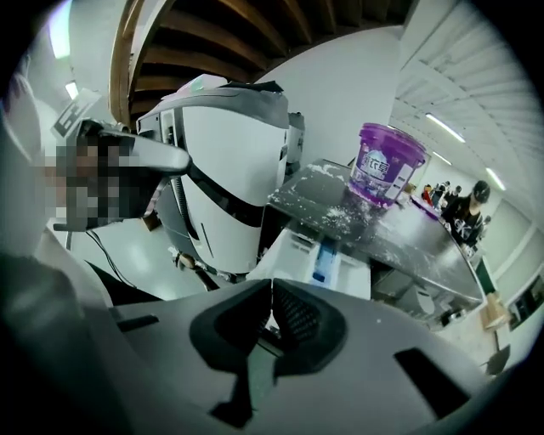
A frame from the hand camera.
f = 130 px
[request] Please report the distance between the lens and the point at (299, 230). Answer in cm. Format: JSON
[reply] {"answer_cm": 19.2}
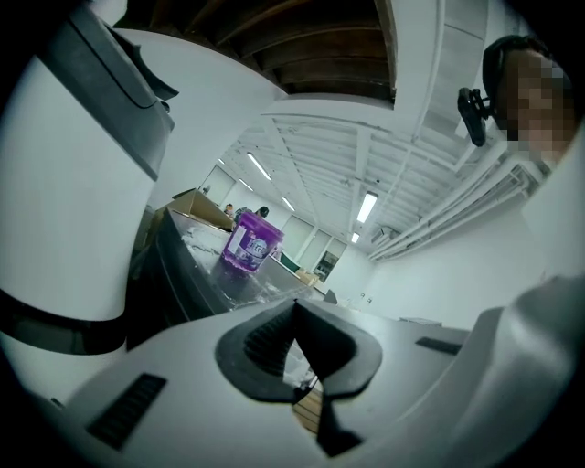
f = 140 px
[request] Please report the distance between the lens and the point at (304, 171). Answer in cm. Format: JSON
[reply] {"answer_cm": 316.9}
